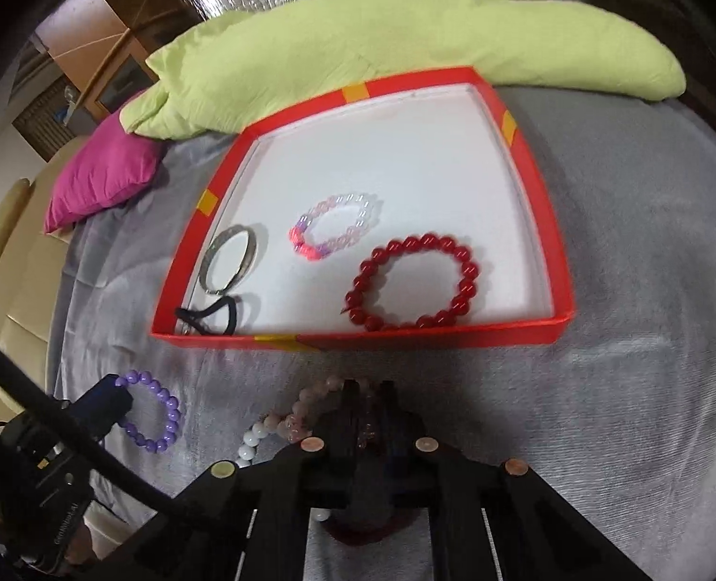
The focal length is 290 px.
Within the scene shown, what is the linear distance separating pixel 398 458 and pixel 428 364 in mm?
62

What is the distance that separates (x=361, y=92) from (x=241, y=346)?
0.888 feet

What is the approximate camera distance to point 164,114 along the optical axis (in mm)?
331

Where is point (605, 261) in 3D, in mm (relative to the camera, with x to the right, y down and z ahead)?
(136, -20, 116)

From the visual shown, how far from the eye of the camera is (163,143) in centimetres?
44.8

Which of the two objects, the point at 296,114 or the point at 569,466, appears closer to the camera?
the point at 569,466

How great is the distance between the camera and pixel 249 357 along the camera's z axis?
169mm

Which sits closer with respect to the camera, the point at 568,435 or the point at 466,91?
the point at 568,435

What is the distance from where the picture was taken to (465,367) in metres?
0.121

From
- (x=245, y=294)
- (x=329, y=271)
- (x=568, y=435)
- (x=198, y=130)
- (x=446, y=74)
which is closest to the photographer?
(x=568, y=435)

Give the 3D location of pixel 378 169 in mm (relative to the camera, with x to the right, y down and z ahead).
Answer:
(15, -90, 202)

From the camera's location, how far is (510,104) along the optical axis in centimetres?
20.6

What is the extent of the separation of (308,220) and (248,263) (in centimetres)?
5.4

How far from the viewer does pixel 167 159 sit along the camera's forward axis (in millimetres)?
445

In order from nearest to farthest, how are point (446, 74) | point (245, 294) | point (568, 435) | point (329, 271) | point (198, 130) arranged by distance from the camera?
point (568, 435) < point (329, 271) < point (245, 294) < point (446, 74) < point (198, 130)

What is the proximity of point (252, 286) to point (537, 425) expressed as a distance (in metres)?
0.188

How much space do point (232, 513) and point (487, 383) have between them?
4.34 inches

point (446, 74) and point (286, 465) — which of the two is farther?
point (446, 74)

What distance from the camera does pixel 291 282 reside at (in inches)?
7.07

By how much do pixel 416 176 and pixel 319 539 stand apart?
0.740 ft

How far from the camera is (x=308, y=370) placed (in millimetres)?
150

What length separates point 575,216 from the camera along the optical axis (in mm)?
135

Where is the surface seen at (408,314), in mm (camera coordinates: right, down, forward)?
(24, 12, 139)
